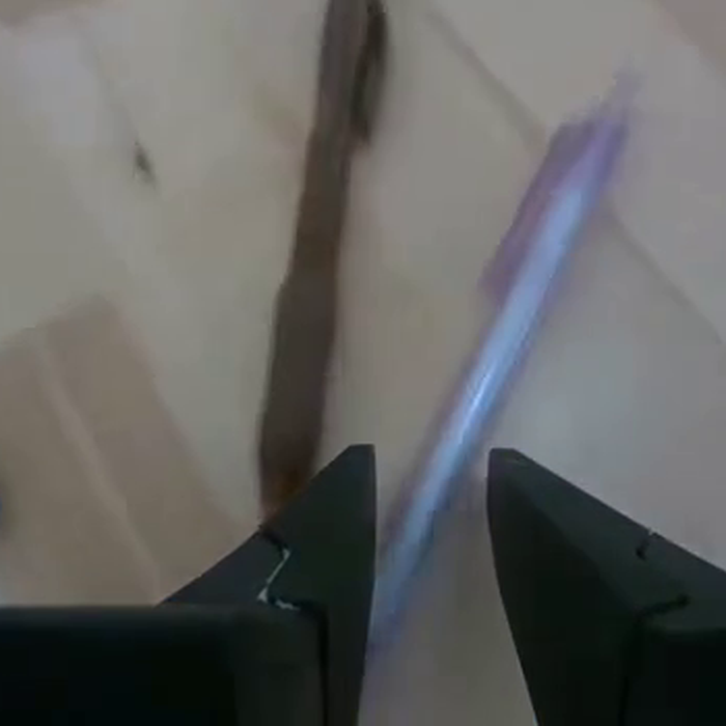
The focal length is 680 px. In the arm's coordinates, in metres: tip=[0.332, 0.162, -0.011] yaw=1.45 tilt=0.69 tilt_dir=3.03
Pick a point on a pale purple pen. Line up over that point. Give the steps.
Pale purple pen: at (503, 364)
Going straight down, the gripper lands at: (431, 480)
Offset right in the image: about 0.013 m
Offset up in the image: about 0.022 m
Image right, in the arm's axes = (cos(yaw), sin(yaw)) = (cos(1.45), sin(1.45)) = (0.121, 0.993)
Image up, in the arm's axes = (-sin(yaw), cos(yaw)) = (-0.993, 0.121)
Move = offset right * image right + offset up * image up = 0.013 * (0.121, 0.993) + 0.022 * (-0.993, 0.121) = (-0.020, 0.016) m
Goal = tip + move = (0.332, 0.162) + (-0.020, 0.016) = (0.312, 0.178) m
Length of the move = sqrt((-0.020)^2 + 0.016^2) = 0.026 m
Already lined up (within 0.02 m)? 0.026 >= 0.02, so no
